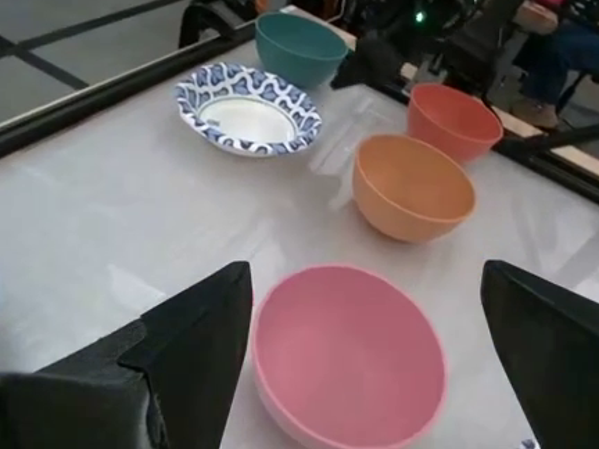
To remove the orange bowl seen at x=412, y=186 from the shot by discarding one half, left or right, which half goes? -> Right
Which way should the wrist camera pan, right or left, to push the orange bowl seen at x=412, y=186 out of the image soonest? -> Left
